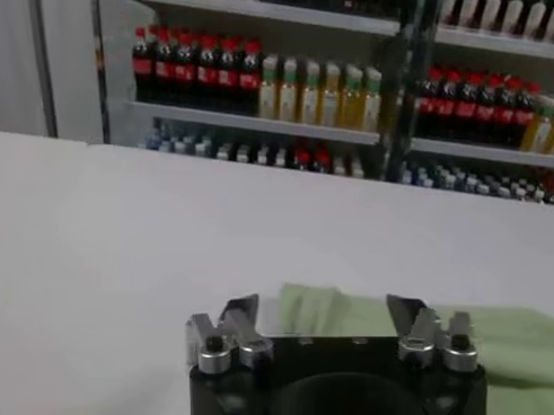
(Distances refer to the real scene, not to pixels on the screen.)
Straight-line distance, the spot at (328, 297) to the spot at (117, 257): 20.7cm.
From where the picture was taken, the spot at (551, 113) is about 123.2cm away.
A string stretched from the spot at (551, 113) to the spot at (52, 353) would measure 153.6cm.
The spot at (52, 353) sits 26.6cm from the camera.
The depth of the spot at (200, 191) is 52.6cm.
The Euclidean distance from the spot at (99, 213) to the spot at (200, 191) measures 13.2cm.
